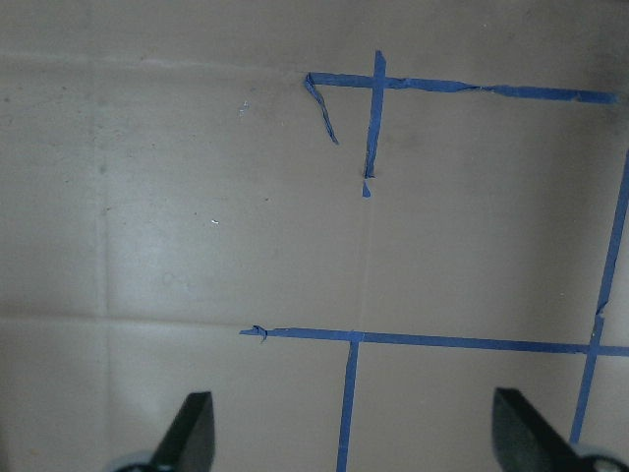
Q: Estimate the real-world distance between the spot at <220, 130> and the spot at <442, 198>. (in inches) Roughly is fine. Leave out the unit.
A: 8
Q: Give me the depth of the spot at <442, 198>. (in inches) Roughly is fine. Leave out the unit.
A: 17
Q: Depth reading at the spot at <220, 130>? (in inches) Roughly is fine. Leave out the unit.
A: 16
Q: Quick one: depth of the spot at <106, 117>? (in inches) Roughly is fine. Leave out the unit.
A: 16
Q: What's the straight distance from the spot at <454, 173> over to the spot at <277, 311>? (in inches) Roughly is fine. Leave out the unit.
A: 8
Q: Guess how far the spot at <486, 347> is from the lens. (in inches) Roughly is fine. Leave out the unit.
A: 18
Q: At what distance from the camera does the spot at <230, 219> appear? (in inches) Roughly is fine. Leave out the unit.
A: 17
